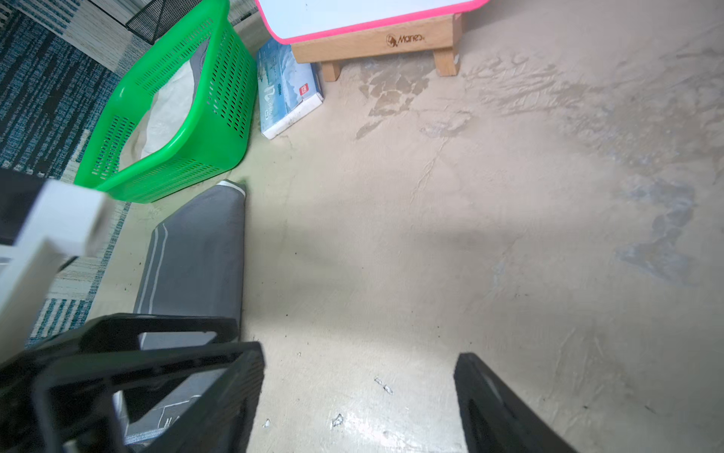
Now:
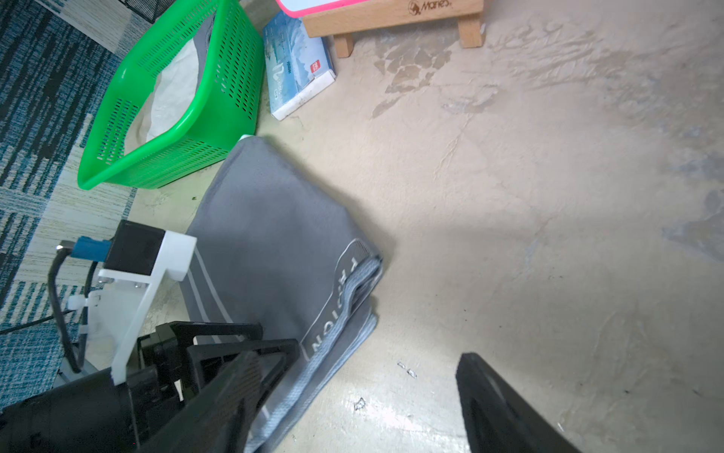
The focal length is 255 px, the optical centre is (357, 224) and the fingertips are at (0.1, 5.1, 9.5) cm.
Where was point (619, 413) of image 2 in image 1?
[579, 428]
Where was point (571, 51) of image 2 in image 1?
[535, 82]
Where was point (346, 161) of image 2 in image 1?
[331, 180]
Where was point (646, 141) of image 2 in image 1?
[601, 167]
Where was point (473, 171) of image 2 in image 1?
[448, 192]
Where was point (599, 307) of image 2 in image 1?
[560, 324]
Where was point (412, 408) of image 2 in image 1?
[387, 424]
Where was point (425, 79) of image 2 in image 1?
[405, 104]
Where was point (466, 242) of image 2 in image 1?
[440, 261]
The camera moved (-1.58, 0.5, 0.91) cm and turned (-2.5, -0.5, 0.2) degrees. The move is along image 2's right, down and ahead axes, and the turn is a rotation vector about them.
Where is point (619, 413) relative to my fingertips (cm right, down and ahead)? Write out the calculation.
Same point in image 1: (579, 428)
Lens distortion: small
Without the rotation = (579, 428) rotated by (2.5, 0.5, -0.2) degrees = (576, 411)
Parallax in x = 576 - 619 = -43 px
Pixels from centre = 576 - 357 = 219 px
Depth = (focal length × move right - pixels from centre × move ahead) / parallax = (255 × (-1.58) - 219 × 0.91) / (-43) = (-402.9 - 199.29) / (-43) = -602.19 / (-43) = 14.0 cm
Right of the camera ≈ 14.5 cm
Down from the camera ≈ 9.7 cm
From the fingertips = (right, down, depth) - fingertips = (14.5, 9.7, 14.0) - (0.1, 5.1, 9.5) = (14.4, 4.6, 4.5) cm
Between the fingers? no
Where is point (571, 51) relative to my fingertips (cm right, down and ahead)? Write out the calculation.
Same point in image 1: (535, 82)
Lens distortion: small
Without the rotation = (535, 82) rotated by (2.5, 0.5, -0.2) degrees = (543, 65)
Parallax in x = 543 - 571 = -28 px
Pixels from centre = 543 - 357 = 186 px
Depth = (focal length × move right - pixels from centre × move ahead) / parallax = (255 × (-1.58) - 186 × 0.91) / (-28) = (-402.9 - 169.26) / (-28) = -572.16 / (-28) = 20.4 cm
Right of the camera ≈ 17.2 cm
Down from the camera ≈ -13.0 cm
From the fingertips = (right, down, depth) - fingertips = (17.2, -13.0, 20.4) - (0.1, 5.1, 9.5) = (17.1, -18.1, 10.9) cm
Between the fingers? no
